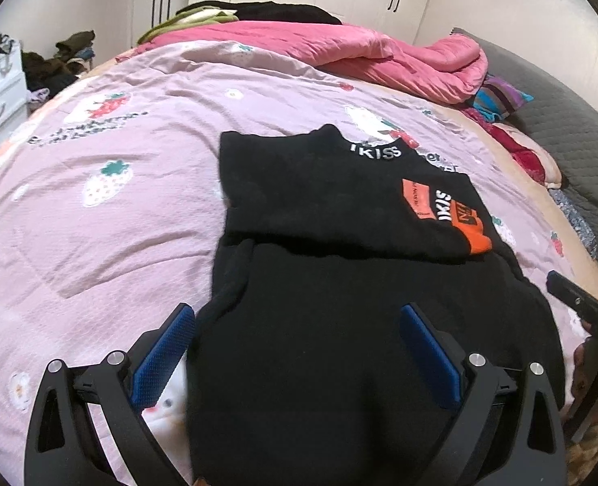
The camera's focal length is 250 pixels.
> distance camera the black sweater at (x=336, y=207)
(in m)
The black sweater at (x=336, y=207) sits about 0.233 meters away.
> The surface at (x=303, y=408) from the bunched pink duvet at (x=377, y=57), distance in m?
The distance is about 1.078 meters.
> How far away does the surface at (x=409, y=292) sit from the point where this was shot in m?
Its depth is about 0.197 meters.
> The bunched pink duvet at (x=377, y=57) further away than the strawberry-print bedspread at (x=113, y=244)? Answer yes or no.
yes
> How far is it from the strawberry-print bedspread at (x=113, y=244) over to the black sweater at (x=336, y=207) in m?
It comes to 0.205 meters.
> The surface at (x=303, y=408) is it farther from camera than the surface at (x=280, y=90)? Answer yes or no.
no
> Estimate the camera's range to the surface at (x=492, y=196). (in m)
Looks like 0.387 meters.
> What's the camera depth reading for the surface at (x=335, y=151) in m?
0.318 meters or so.
